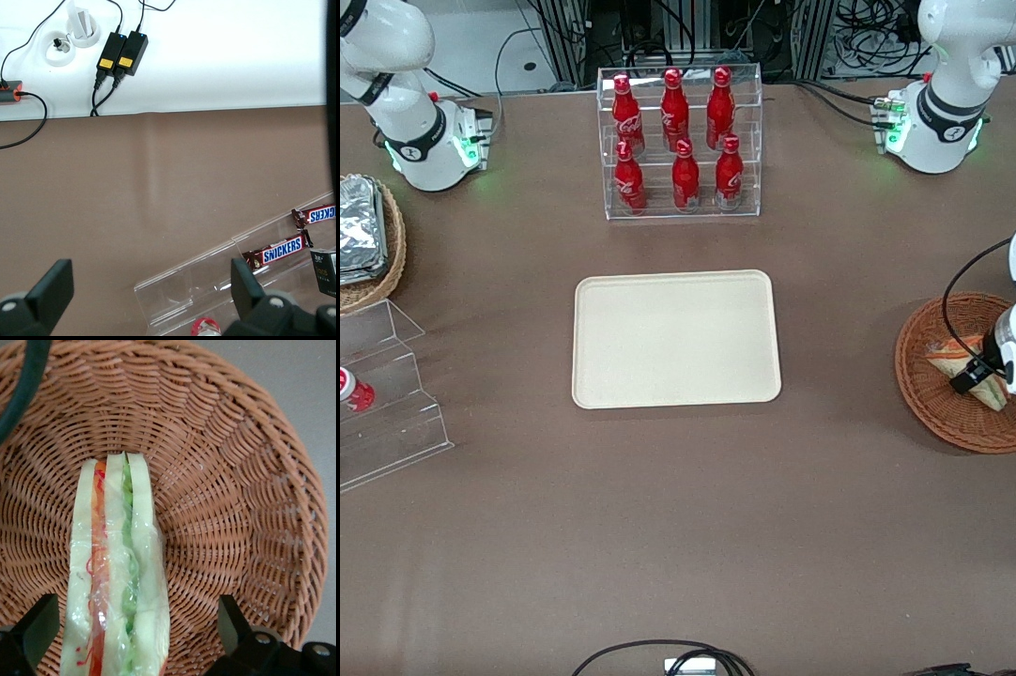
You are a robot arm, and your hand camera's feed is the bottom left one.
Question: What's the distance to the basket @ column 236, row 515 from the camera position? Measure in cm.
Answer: 21.5 cm.

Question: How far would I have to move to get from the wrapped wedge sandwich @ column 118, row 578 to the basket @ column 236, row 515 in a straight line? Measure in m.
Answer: 0.108 m.

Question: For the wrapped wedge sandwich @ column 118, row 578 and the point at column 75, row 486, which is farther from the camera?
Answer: The point at column 75, row 486.

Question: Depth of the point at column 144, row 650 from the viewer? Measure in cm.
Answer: 14.2 cm.

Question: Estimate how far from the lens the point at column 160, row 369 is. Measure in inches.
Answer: 6.6 in.

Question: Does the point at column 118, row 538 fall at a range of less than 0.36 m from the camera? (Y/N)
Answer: Y.

